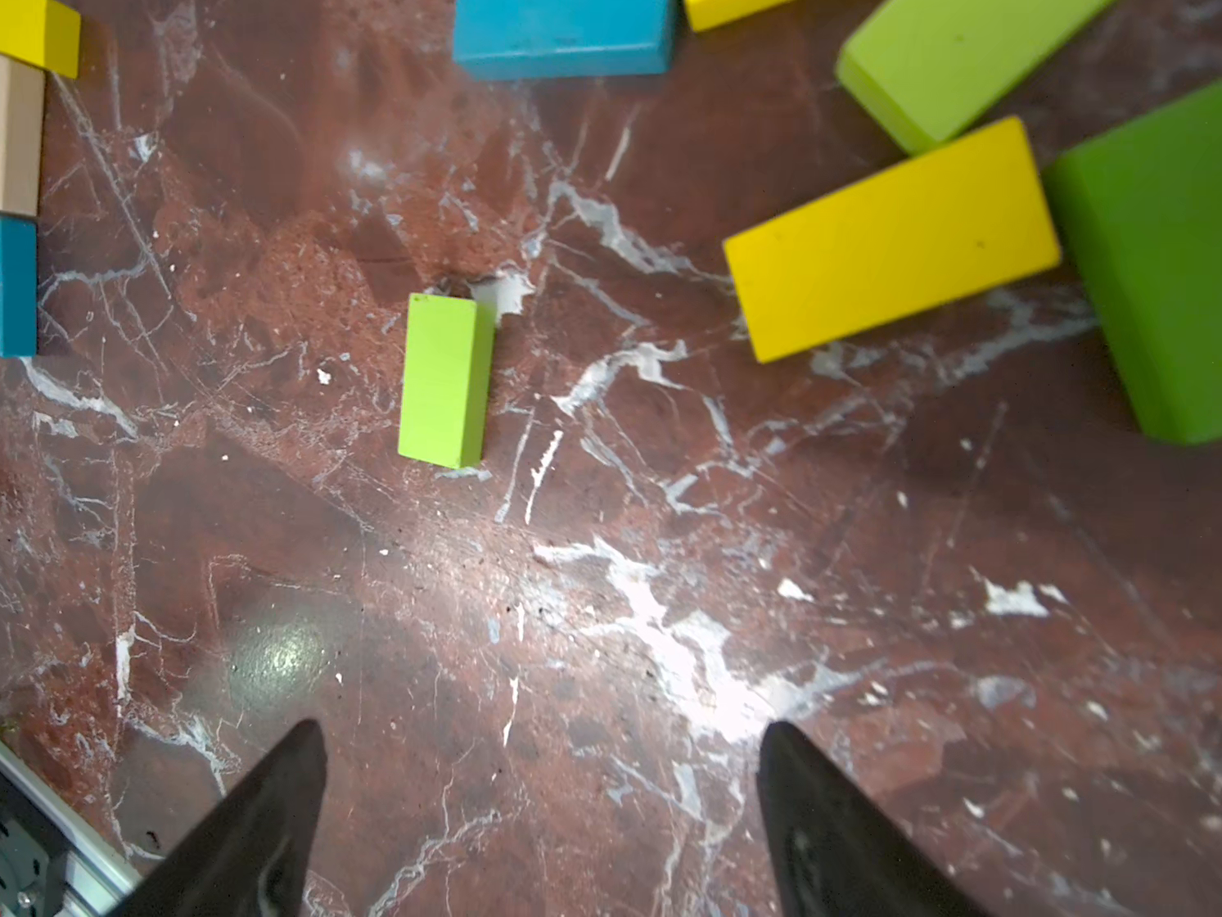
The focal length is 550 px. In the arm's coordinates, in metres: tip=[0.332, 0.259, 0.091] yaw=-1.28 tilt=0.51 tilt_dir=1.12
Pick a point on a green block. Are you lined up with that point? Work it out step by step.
Green block: at (1192, 215)
Spot straight below the gripper: (645, 571)
Error right in the picture ≈ 0.105 m
Error up in the picture ≈ 0.087 m
Picture right, in the arm's axes = (cos(yaw), sin(yaw)) = (cos(-1.28), sin(-1.28)) = (0.287, -0.958)
Picture up, in the arm's axes = (-sin(yaw), cos(yaw)) = (0.958, 0.287)
Move = error right · picture right + error up · picture up = 0.105 · (0.287, -0.958) + 0.087 · (0.958, 0.287) = (0.113, -0.076) m
New position = tip + move = (0.332, 0.259) + (0.113, -0.076) = (0.445, 0.183) m
Length of the move = √(0.113² + (-0.076)²) = 0.136 m
Lined up (within 0.02 m)? 0.136 ≥ 0.02, so no
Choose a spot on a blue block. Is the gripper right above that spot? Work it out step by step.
Blue block: at (565, 7)
Spot straight below the gripper: (645, 571)
Error right in the picture ≈ -0.021 m
Error up in the picture ≈ 0.145 m
Picture right, in the arm's axes = (cos(yaw), sin(yaw)) = (cos(-1.28), sin(-1.28)) = (0.287, -0.958)
Picture up, in the arm's axes = (-sin(yaw), cos(yaw)) = (0.958, 0.287)
Move = error right · picture right + error up · picture up = -0.021 · (0.287, -0.958) + 0.145 · (0.958, 0.287) = (0.133, 0.062) m
New position = tip + move = (0.332, 0.259) + (0.133, 0.062) = (0.465, 0.321) m
Length of the move = √(0.133² + 0.062²) = 0.147 m
Lined up (within 0.02 m)? 0.147 ≥ 0.02, so no
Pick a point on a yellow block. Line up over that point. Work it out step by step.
Yellow block: at (936, 229)
Spot straight below the gripper: (645, 571)
Error right in the picture ≈ 0.065 m
Error up in the picture ≈ 0.088 m
Picture right, in the arm's axes = (cos(yaw), sin(yaw)) = (cos(-1.28), sin(-1.28)) = (0.287, -0.958)
Picture up, in the arm's axes = (-sin(yaw), cos(yaw)) = (0.958, 0.287)
Move = error right · picture right + error up · picture up = 0.065 · (0.287, -0.958) + 0.088 · (0.958, 0.287) = (0.103, -0.037) m
New position = tip + move = (0.332, 0.259) + (0.103, -0.037) = (0.435, 0.222) m
Length of the move = √(0.103² + (-0.037)²) = 0.109 m
Lined up before the move (within 0.02 m)? 0.109 ≥ 0.02, so no
